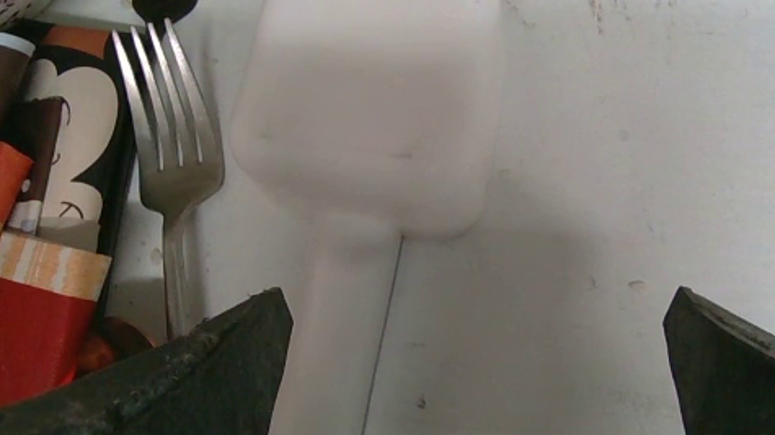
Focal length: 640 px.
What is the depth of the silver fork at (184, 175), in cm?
19.5
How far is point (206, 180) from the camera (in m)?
0.195
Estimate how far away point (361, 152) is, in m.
0.152
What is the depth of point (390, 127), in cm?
15.1
